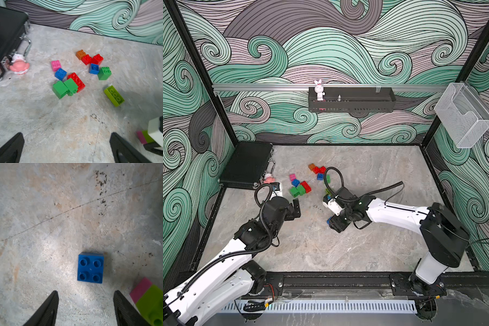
Check which of the long red brick near 77,81 and point 77,148 is farther from the camera. Reply in plain English. I'd go with the long red brick near 77,81.
Check whether the distance from the camera to point 94,24 is below 300 millimetres. no
Along the viewing direction, how far away is the upturned lime brick near 113,95 in millimeters? Reply in plain English. Its depth is about 332 millimetres.
